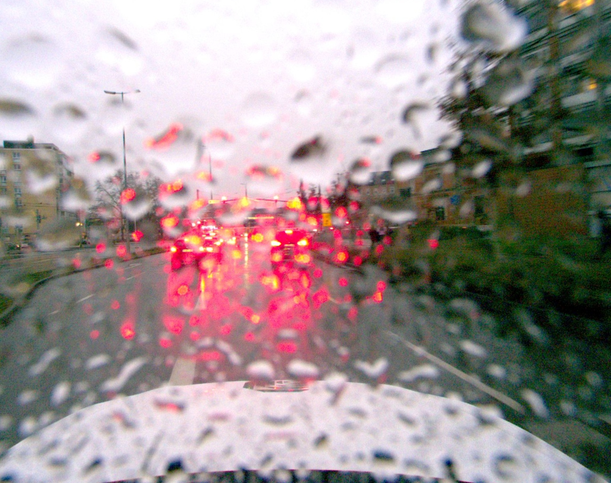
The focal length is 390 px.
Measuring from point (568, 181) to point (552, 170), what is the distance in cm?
121

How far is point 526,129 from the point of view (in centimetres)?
875

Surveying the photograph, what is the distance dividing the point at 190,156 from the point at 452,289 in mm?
44563

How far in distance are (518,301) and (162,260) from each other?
595 inches

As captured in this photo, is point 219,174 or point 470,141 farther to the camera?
point 219,174

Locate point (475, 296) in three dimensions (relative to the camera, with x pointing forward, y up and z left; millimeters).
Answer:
(9060, -1176, -3677)

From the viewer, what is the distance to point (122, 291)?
1058 centimetres

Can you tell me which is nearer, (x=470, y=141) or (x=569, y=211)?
(x=470, y=141)

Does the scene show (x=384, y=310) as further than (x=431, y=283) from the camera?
No

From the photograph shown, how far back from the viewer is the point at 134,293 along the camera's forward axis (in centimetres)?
1000

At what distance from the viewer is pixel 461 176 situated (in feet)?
30.4

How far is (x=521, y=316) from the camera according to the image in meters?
8.01

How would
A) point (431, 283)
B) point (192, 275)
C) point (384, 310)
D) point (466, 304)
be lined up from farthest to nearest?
point (192, 275) > point (431, 283) > point (466, 304) > point (384, 310)

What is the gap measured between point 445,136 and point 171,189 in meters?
43.2

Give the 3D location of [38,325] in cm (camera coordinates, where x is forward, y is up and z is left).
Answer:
(658, -148, 479)

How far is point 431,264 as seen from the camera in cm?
1169

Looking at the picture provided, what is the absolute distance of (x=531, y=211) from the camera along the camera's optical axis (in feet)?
94.2

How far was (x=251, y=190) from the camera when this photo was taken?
5096 centimetres

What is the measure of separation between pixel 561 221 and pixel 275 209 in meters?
18.7

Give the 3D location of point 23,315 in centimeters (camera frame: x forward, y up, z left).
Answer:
(719, -144, 557)

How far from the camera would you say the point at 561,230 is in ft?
89.0

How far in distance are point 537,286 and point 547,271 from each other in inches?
13.8

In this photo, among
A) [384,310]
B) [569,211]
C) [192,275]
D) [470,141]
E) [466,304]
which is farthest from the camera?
[569,211]
